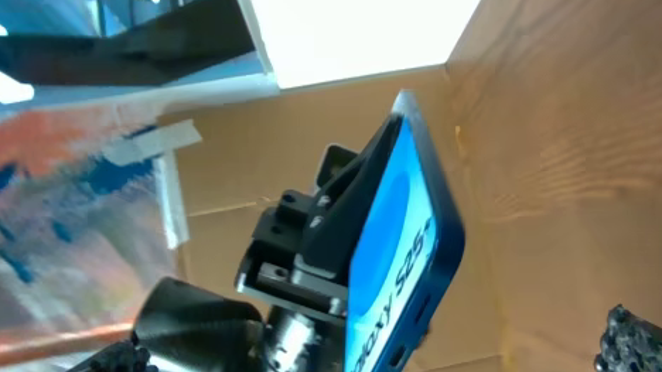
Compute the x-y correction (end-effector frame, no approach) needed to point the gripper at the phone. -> 0.014 metres right / 0.004 metres up
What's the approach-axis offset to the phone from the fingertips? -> approximately 0.037 metres
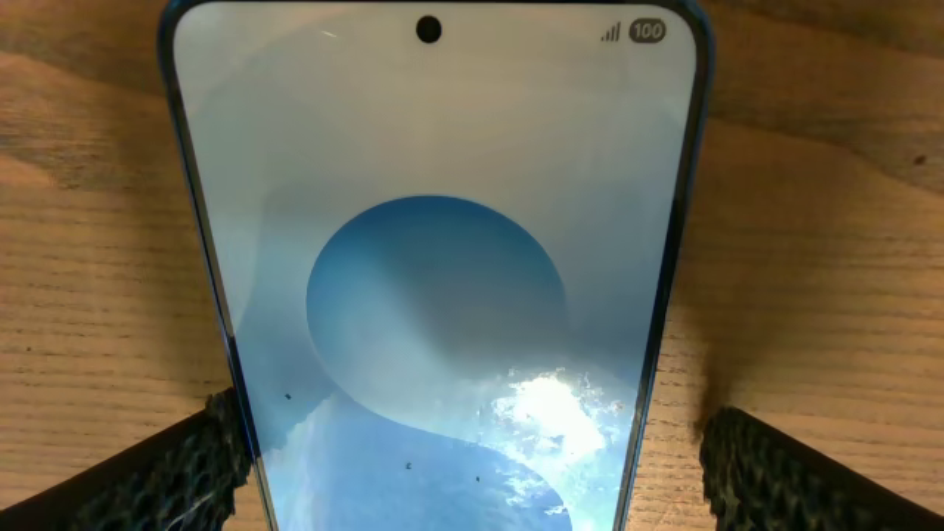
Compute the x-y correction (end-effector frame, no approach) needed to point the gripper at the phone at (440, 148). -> 0.004 metres left / 0.057 metres up
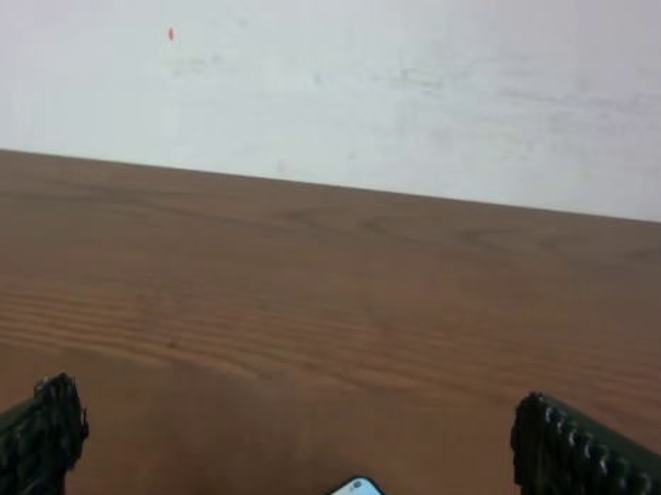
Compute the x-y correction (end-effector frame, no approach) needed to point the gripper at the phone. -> 0.034 metres right / 0.150 metres down
